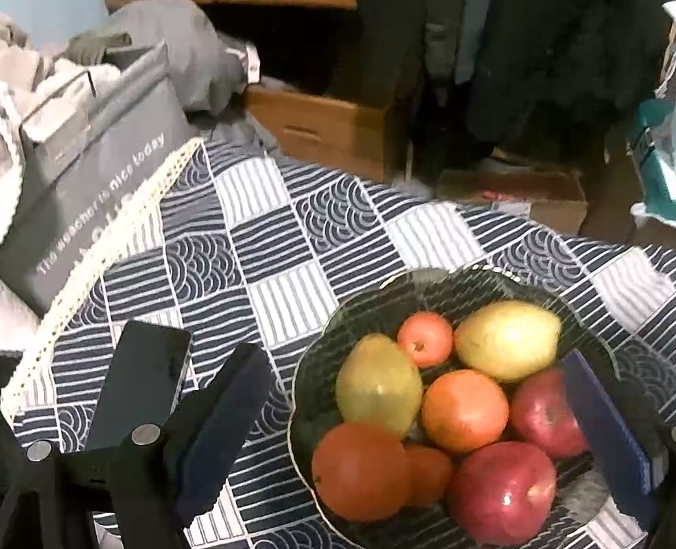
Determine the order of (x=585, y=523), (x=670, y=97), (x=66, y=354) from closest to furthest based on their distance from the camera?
(x=585, y=523) < (x=66, y=354) < (x=670, y=97)

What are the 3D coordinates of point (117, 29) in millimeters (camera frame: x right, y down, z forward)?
(-423, -417, 592)

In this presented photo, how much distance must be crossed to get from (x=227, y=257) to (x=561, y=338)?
0.322 m

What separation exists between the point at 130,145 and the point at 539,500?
528 mm

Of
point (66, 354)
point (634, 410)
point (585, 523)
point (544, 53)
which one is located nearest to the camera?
point (634, 410)

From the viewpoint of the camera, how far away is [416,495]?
25.1cm

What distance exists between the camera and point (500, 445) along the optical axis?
24.8 cm

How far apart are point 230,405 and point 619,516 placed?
0.306 m

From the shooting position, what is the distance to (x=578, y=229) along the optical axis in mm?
717

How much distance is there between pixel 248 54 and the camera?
834 millimetres

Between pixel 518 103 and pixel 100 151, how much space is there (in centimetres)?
54.7

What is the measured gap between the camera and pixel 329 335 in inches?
13.25

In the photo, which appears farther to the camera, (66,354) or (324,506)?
(66,354)

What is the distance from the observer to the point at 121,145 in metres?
0.434

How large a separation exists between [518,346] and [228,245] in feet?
0.962

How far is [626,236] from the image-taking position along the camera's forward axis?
1.732 ft

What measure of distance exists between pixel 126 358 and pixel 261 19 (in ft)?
2.664

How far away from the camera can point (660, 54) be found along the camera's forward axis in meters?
0.408

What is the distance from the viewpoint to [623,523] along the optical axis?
0.221 meters

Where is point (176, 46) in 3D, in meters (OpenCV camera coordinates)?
(-0.297, -0.377, 0.612)

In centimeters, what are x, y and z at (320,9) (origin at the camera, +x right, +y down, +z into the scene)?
(-5.9, -55.1, 76.0)

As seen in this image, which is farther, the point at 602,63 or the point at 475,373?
the point at 602,63

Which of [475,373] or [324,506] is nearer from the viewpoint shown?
[324,506]
